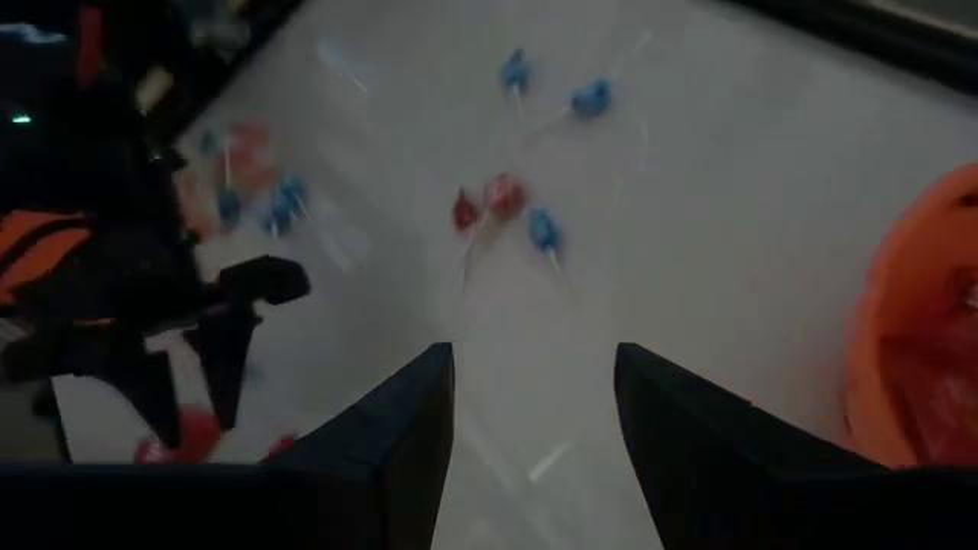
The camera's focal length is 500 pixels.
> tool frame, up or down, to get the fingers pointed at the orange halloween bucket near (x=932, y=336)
down
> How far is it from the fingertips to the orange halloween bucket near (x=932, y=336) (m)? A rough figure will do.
about 0.24 meters
